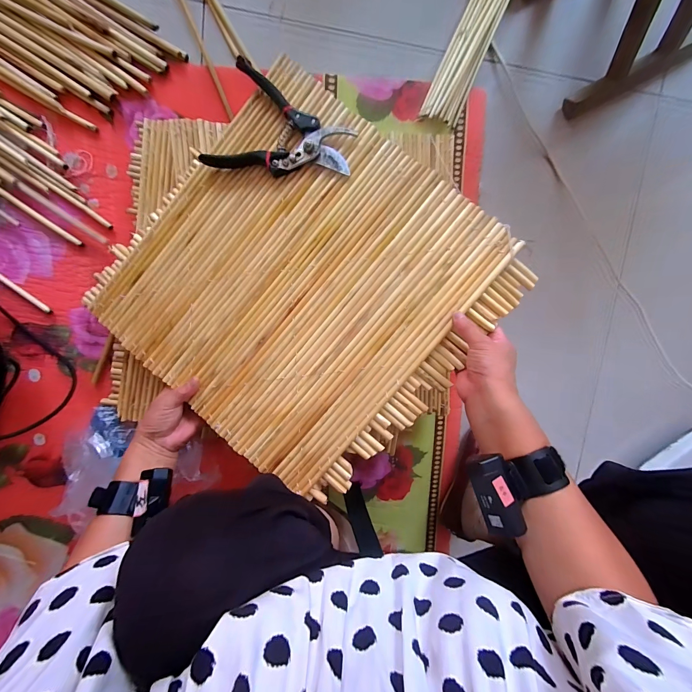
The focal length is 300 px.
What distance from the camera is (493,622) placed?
7.89 inches

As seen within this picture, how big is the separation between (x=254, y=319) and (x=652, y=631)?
45.3 cm

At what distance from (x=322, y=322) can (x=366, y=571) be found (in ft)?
0.893

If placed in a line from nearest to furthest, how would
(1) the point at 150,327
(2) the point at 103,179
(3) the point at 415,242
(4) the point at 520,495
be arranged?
(4) the point at 520,495, (3) the point at 415,242, (1) the point at 150,327, (2) the point at 103,179

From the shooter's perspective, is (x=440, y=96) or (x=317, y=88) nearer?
(x=317, y=88)

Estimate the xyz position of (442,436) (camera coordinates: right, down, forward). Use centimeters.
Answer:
(18.9, 17.7, 57.9)

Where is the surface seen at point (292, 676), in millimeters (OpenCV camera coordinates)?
(-30, 186, 167)

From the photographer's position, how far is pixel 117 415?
485mm

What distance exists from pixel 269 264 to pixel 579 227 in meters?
0.571

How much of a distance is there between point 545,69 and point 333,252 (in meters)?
0.524

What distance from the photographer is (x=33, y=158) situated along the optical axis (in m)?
0.453

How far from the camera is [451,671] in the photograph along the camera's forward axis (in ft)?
0.560

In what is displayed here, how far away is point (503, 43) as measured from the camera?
19.80 inches

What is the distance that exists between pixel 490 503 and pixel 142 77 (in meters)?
0.726

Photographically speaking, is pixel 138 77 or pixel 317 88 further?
pixel 138 77

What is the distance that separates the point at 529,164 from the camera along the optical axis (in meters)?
0.529

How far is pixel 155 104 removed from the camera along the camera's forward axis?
1.509ft

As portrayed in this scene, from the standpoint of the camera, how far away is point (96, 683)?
0.177 meters

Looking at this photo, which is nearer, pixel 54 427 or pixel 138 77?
pixel 138 77

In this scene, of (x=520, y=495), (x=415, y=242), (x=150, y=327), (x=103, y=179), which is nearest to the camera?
(x=520, y=495)

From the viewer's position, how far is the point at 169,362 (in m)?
0.422

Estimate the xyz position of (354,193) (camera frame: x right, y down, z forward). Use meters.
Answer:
(0.012, -0.204, 0.394)

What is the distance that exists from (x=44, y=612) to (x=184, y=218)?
428 mm
